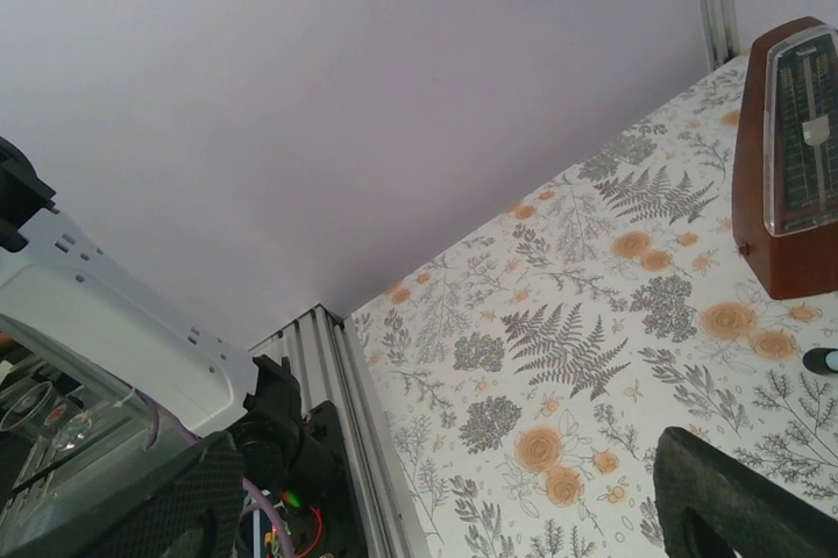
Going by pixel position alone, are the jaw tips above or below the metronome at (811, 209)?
below
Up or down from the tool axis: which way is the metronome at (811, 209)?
down
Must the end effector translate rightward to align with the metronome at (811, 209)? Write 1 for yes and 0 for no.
1
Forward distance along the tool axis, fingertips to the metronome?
11.6 in
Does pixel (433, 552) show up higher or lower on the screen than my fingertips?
lower
